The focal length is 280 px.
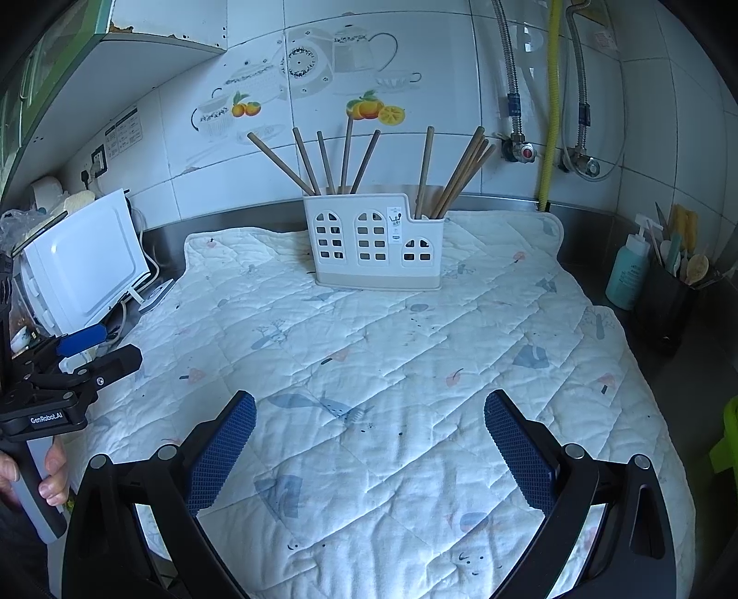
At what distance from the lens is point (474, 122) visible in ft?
1.251

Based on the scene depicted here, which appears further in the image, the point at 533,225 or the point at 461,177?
the point at 533,225

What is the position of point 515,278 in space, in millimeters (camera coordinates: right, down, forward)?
(240, -56, 415)

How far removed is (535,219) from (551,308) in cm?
18.6

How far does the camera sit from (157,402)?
256 millimetres

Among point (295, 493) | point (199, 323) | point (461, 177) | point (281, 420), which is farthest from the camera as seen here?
point (199, 323)

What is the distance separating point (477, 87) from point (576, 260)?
1.268 feet

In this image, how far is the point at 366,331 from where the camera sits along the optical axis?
34.2cm

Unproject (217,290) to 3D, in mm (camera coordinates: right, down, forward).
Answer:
(-274, -42, 464)

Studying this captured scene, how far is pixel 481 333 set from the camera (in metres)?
0.319

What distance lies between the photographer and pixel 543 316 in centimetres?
33.1

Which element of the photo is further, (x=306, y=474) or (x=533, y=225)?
(x=533, y=225)

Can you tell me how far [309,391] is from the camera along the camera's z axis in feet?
0.888

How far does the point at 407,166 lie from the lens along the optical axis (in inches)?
17.69

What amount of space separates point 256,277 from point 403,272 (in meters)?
0.268

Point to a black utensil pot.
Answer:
(669,295)

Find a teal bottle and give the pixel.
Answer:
(627, 272)

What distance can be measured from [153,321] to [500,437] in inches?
20.80

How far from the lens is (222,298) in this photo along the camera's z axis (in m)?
0.436
